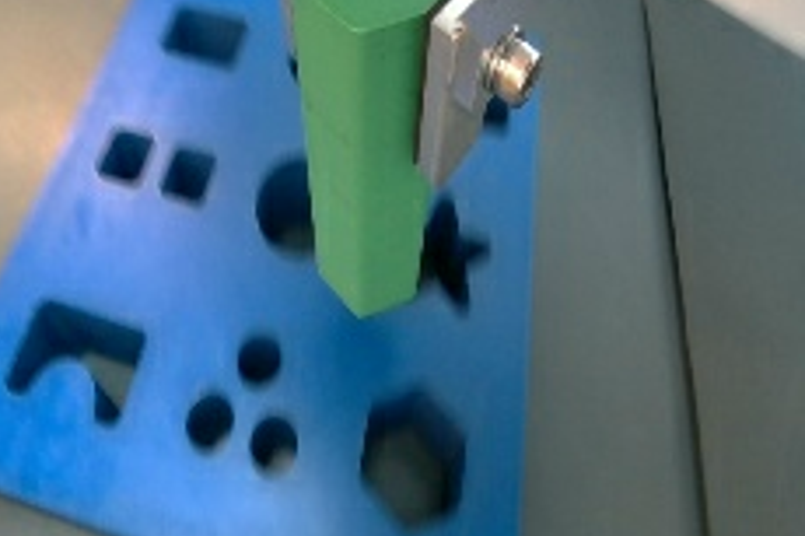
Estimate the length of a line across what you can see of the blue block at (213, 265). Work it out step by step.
Actual span ≈ 22.2 cm
Edges: (44, 200), (524, 385)
Span in pixels = √((524 - 44)² + (385 - 200)²) = 514 px
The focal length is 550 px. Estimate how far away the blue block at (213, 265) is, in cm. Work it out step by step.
Distance = focal length × actual span / span in pixels = 550 × 22.2 / 514 = 23.8 cm
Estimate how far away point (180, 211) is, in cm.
25.2
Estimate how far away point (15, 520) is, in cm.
24.3
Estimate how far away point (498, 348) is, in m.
0.231
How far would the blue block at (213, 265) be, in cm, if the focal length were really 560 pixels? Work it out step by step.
Distance = focal length × actual span / span in pixels = 560 × 22.2 / 514 = 24.2 cm
